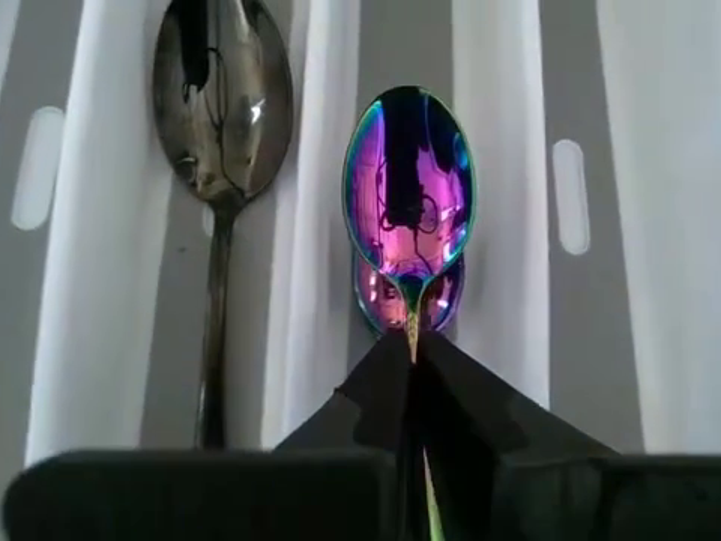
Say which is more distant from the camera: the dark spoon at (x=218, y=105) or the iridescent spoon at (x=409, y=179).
dark spoon
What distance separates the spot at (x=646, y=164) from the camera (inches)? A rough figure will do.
6
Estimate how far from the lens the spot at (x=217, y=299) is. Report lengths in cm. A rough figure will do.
15
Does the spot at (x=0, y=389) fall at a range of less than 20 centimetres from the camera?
yes
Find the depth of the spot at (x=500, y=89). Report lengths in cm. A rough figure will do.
16
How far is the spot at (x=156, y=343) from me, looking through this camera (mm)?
147
